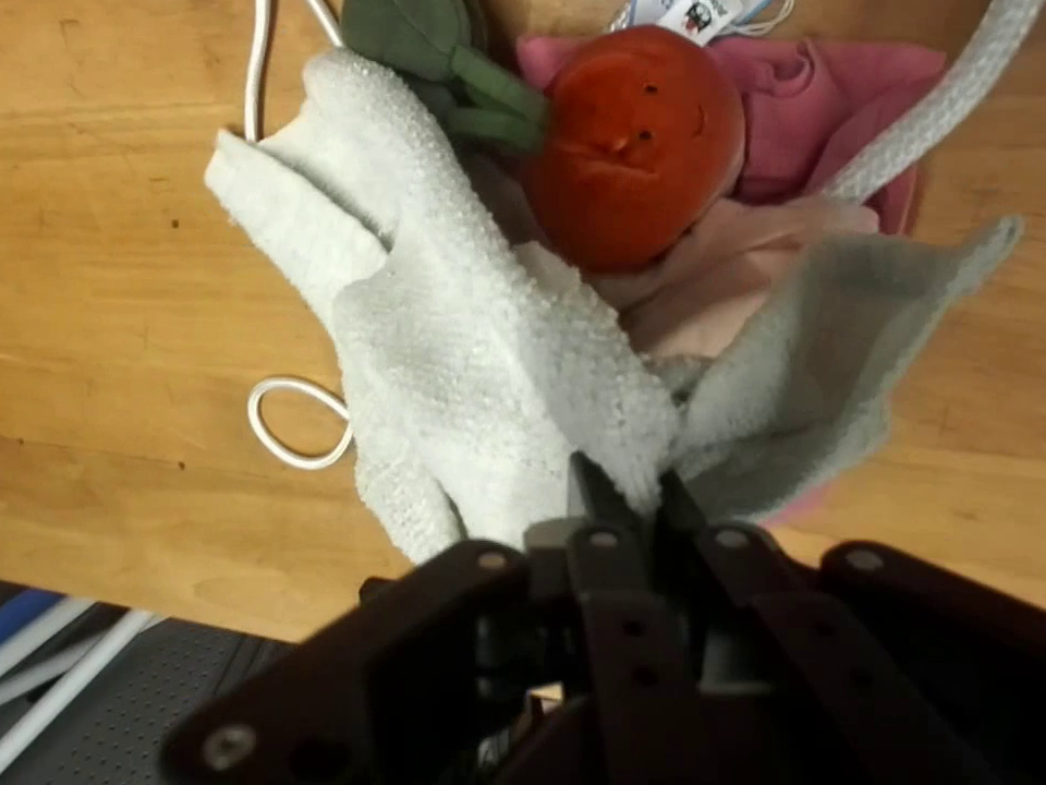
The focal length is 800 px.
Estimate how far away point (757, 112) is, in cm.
28.4
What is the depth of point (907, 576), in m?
0.116
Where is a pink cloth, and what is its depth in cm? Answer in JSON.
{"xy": [829, 91], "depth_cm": 27.7}
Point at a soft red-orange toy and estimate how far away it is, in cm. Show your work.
Pixel: (635, 161)
Edges: (542, 227), (713, 63)
Size in pixels = sqrt((713 - 542)^2 + (227 - 63)^2) = 237 px
Real size: about 7.5 cm
Depth = focal length * real size / size in pixels = 800 * 7.5 / 237 = 25.3 cm
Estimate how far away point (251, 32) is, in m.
0.363
